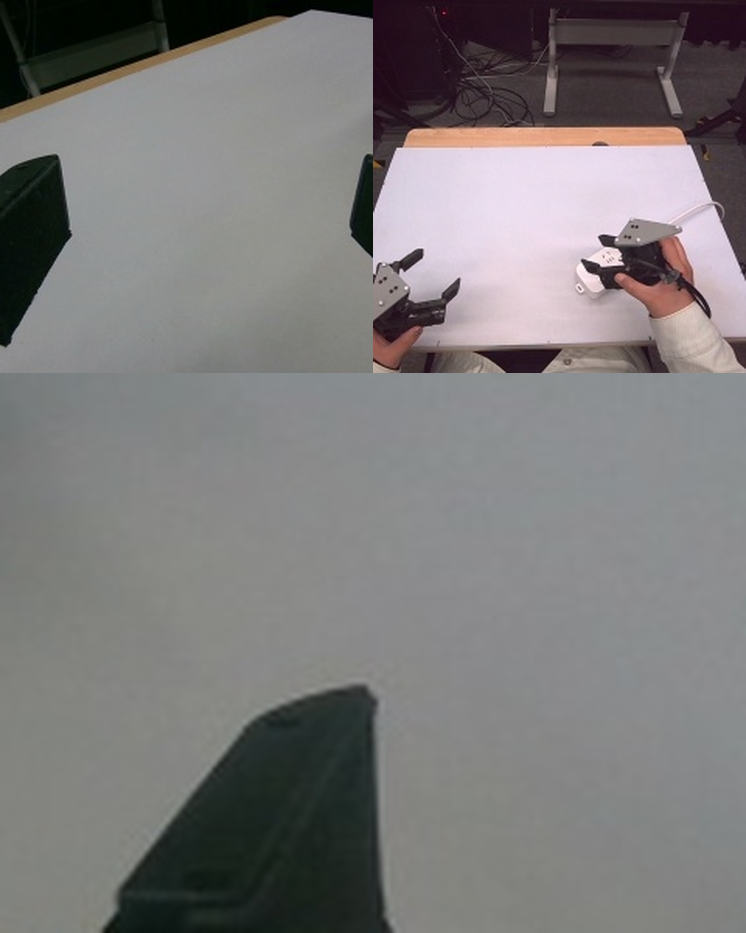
Does point 536,619 sit beyond the 200mm mark from the camera?
yes
what's the real distance point 536,619 to point 562,687
Reply in plain English.
22mm
please estimate depth for point 75,516
Reply in plain English.
Roughly 319mm from the viewpoint.
I'm wondering how far point 671,443 is from point 588,526. Reply in plain English.
~41mm
How much distance separates the camera from point 91,552? Reply in plain English.
It's about 309mm away.
What depth would a depth sensor at the camera report for point 562,687? Reply in plain English.
Depth: 260mm.
From this vantage point, how far off is point 3,635? Reply in plain English.
Estimated at 293mm.
Give the depth of point 671,443 relative to the camera. Reply in plain English.
Approximately 309mm.
